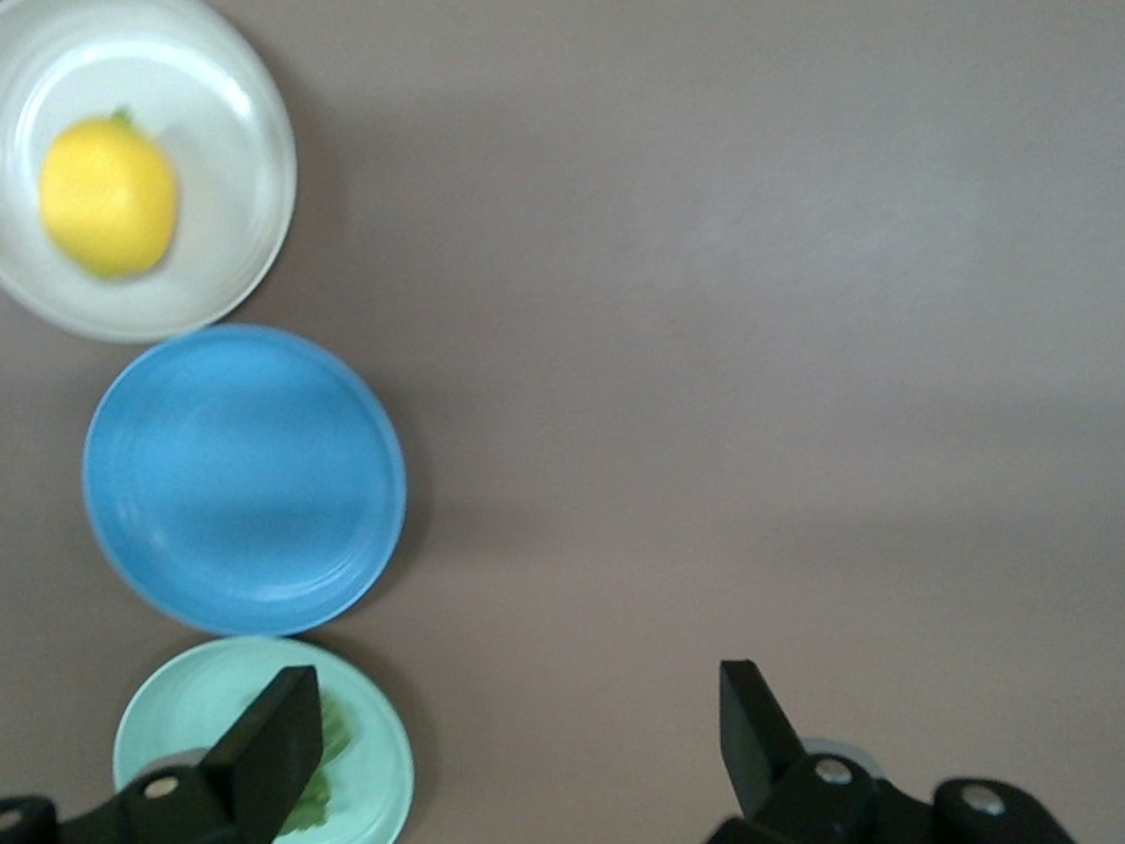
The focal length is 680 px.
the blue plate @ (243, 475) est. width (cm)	19.8
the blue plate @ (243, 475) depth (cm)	43.8
